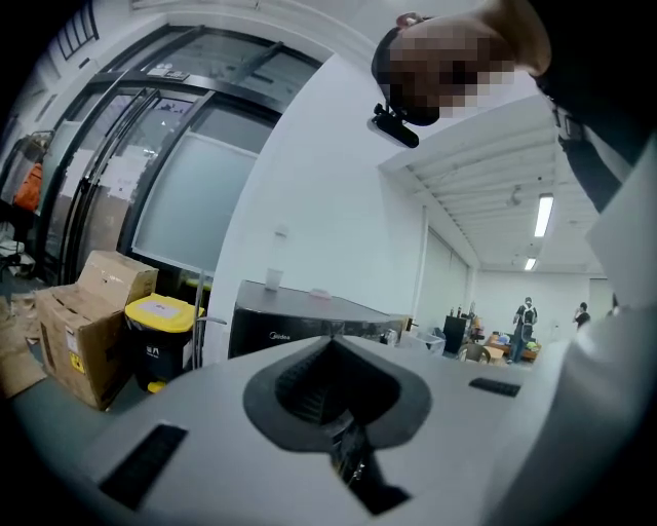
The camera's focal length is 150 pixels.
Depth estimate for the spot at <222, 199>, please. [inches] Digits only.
44.2
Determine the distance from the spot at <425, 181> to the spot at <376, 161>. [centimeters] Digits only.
83.7
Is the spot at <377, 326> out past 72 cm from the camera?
No
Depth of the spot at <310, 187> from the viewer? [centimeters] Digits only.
119.7
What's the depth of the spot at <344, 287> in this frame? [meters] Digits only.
1.370
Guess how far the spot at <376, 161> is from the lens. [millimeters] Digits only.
1585
